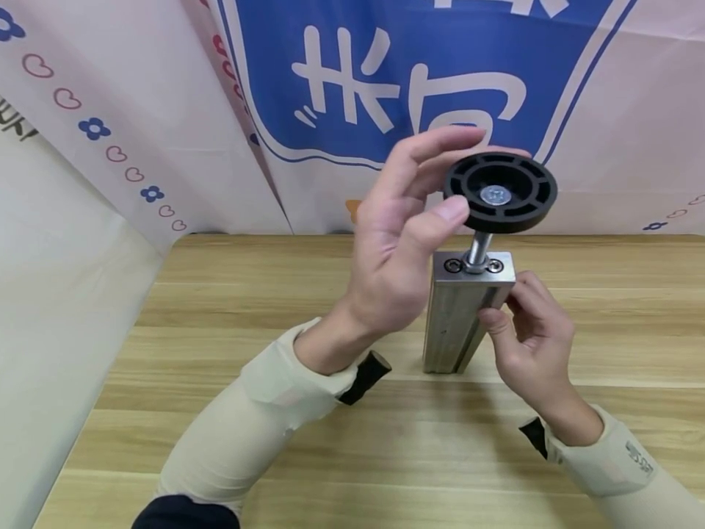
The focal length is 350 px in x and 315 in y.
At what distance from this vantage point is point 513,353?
0.282 meters

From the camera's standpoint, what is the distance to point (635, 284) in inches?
21.53

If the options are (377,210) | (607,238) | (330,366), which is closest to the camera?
(377,210)

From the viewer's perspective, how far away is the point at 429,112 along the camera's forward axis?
38.2cm

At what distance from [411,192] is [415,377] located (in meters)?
0.389

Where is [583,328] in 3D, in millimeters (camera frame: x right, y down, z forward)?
(358, 110, 512)

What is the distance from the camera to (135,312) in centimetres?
64.3

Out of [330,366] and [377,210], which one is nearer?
[377,210]

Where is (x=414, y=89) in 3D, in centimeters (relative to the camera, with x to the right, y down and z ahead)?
(6.4, -20.0, 35.8)

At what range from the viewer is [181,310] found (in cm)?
63.4

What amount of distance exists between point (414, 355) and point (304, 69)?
45.1 centimetres

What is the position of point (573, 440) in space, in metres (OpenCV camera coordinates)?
(0.194, 0.173, 0.291)

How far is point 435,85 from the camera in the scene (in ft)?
1.164

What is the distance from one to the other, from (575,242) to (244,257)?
611mm

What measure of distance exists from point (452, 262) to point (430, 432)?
33.1 cm

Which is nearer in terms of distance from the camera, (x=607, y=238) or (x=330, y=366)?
(x=330, y=366)

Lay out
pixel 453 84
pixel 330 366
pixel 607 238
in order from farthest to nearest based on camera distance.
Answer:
pixel 607 238 > pixel 453 84 > pixel 330 366

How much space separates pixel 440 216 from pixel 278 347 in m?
0.149

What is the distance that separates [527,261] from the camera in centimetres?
59.7

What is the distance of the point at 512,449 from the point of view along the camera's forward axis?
0.442 meters

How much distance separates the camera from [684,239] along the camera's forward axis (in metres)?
0.573

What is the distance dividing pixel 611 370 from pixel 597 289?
0.503ft
